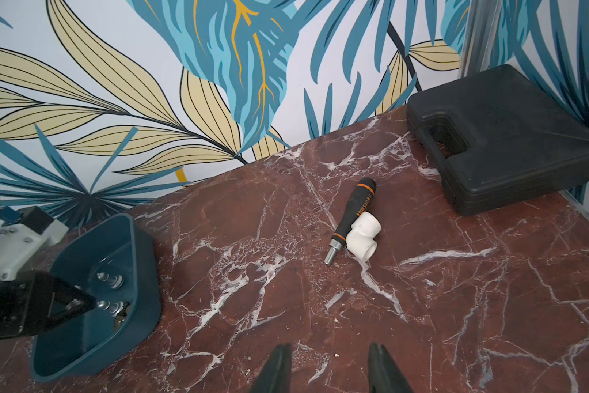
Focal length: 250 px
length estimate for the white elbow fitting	2.5 inches
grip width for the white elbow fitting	1.7 inches
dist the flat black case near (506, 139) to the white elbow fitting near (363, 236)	9.4 inches
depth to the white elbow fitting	14.3 inches
